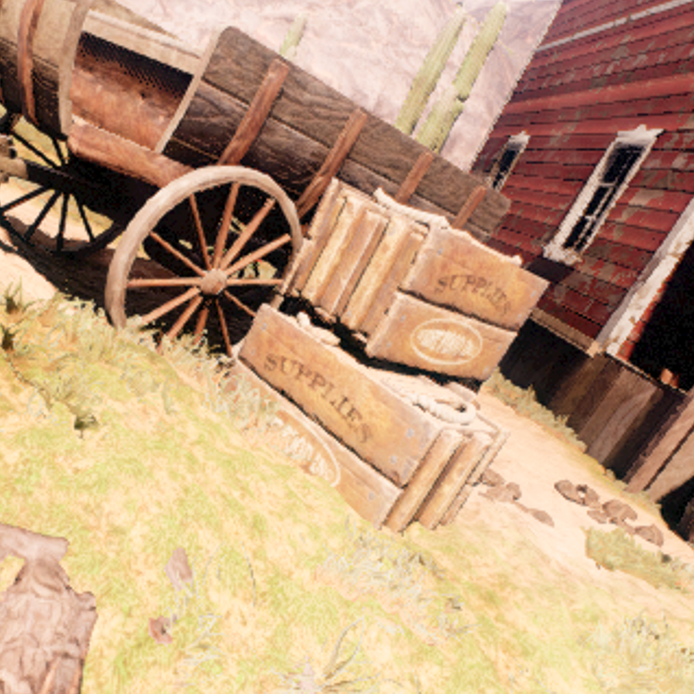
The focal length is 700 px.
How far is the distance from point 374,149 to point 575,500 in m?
2.87

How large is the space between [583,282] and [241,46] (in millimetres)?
6744

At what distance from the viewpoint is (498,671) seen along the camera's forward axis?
2592 millimetres

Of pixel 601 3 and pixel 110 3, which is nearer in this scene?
pixel 110 3

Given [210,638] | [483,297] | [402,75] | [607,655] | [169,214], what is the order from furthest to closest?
[402,75], [169,214], [483,297], [607,655], [210,638]

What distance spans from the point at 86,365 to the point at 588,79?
445 inches

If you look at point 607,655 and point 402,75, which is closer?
point 607,655

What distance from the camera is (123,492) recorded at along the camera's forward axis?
192 cm

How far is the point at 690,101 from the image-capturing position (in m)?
8.95

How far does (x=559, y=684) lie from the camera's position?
2716 millimetres

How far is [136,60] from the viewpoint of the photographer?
3.75 meters

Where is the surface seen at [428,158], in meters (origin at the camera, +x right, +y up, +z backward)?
(0.42, 1.07, -4.37)

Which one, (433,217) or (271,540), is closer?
(271,540)

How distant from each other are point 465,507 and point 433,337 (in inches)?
37.5

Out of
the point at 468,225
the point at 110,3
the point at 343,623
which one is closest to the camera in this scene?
the point at 343,623

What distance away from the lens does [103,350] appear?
2.37 m

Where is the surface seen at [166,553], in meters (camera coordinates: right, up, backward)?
(-0.52, -0.60, -1.91)

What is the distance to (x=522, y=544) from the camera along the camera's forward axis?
140 inches

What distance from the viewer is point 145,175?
10.6 feet

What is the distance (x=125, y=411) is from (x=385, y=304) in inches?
52.9

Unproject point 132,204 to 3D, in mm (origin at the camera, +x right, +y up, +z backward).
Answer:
(-1256, 819, -3976)

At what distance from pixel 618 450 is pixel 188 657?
597cm

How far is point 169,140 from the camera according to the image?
127 inches
